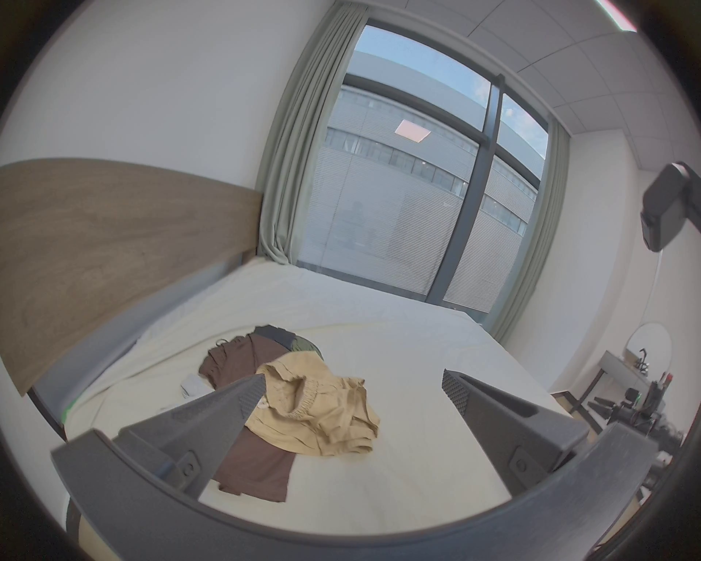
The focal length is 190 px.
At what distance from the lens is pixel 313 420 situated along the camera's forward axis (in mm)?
362

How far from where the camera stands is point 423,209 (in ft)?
4.880

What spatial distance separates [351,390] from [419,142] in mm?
1747

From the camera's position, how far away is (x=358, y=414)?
1.378 feet

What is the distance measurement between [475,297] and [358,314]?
1.397 metres

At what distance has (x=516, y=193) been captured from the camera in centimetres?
139.9

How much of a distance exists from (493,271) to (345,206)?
5.140 feet

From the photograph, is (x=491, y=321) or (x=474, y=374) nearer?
(x=474, y=374)

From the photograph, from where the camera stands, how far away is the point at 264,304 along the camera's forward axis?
792 mm

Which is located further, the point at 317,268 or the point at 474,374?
the point at 317,268

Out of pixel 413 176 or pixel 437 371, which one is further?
pixel 413 176

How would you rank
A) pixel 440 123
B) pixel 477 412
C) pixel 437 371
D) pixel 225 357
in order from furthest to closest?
pixel 440 123
pixel 437 371
pixel 225 357
pixel 477 412

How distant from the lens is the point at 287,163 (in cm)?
108.0

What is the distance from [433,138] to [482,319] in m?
1.834

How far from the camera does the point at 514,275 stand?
1494mm

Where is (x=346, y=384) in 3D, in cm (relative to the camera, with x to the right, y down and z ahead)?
(-1.1, 30.5, 51.6)

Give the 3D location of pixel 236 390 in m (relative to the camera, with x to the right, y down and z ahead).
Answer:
(-0.049, 0.047, 0.068)

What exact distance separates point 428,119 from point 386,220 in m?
0.982

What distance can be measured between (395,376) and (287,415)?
43.0 centimetres

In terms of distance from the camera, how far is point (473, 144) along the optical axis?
1322 millimetres

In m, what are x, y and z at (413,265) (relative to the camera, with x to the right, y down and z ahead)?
(0.564, -0.140, 1.650)

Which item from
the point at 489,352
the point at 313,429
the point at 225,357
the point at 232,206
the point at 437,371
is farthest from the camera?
the point at 489,352

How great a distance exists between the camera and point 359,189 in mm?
1383
